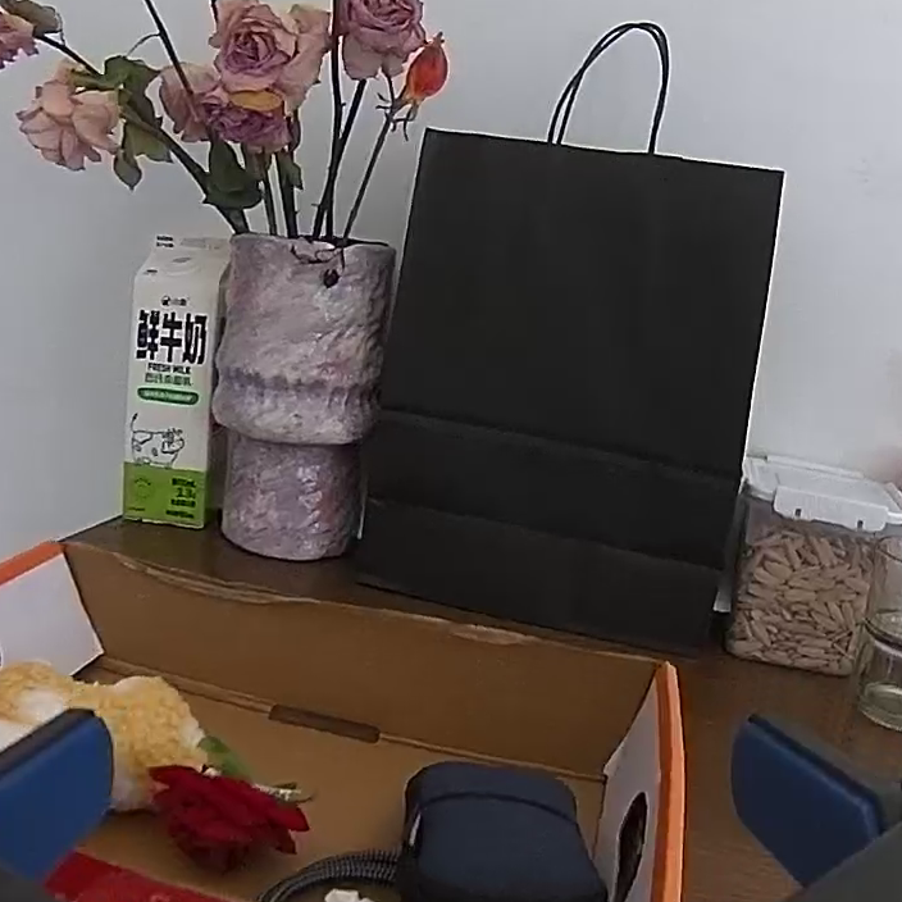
If the vase were picked up and set down at the black paper bag at 555,450, it would have traveled across the image to the right.
Vertical direction in the photo, the vase to the black paper bag at 555,450: down.
